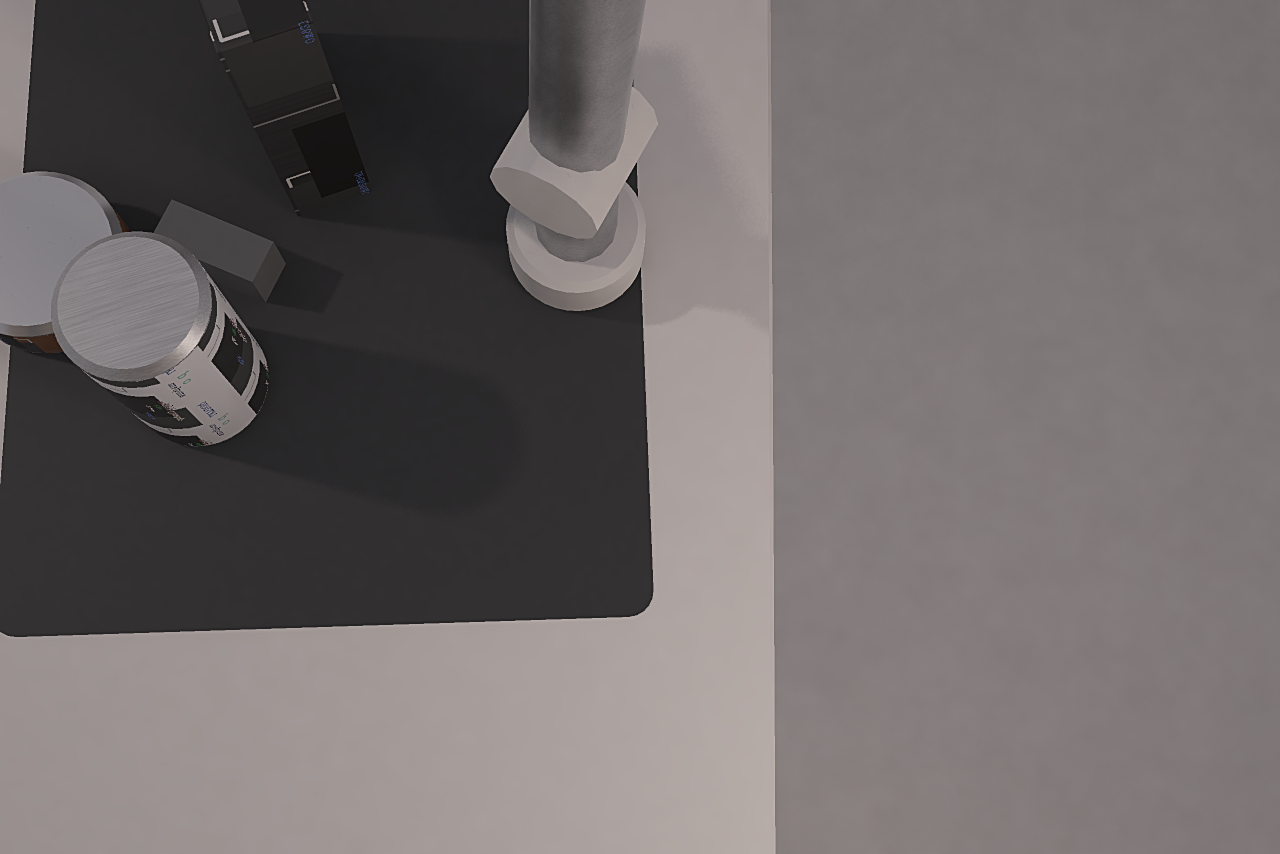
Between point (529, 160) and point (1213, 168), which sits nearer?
point (529, 160)

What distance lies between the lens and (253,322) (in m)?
0.73

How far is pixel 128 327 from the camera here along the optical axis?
23.72 inches

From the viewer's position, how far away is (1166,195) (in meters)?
1.51

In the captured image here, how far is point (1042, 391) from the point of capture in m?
1.46

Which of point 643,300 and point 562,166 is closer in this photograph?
point 562,166

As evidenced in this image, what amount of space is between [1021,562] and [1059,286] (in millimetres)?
289

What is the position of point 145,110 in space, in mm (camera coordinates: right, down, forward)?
(-257, -164, 758)

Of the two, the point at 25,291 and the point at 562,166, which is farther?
the point at 25,291

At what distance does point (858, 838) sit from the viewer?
4.407 ft

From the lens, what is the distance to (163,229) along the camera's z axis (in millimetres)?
711

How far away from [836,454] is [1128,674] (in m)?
0.35

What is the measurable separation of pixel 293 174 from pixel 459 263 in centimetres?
9.4

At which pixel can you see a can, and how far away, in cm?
[160, 338], 60.2 cm

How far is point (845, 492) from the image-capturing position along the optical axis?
1.42 metres

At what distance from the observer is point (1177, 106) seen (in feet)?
5.05

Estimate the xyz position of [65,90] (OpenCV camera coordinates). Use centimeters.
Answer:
(-29.9, -17.5, 76.0)

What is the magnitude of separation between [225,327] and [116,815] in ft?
0.77
